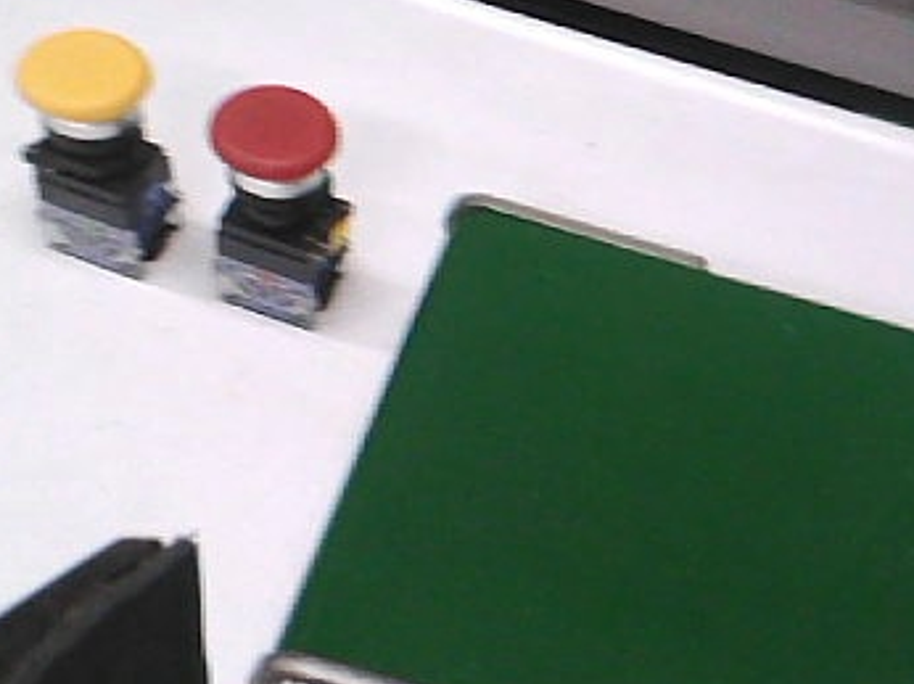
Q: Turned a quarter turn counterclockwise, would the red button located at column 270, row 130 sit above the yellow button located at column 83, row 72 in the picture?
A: yes
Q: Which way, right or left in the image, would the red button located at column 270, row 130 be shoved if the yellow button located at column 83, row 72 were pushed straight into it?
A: right
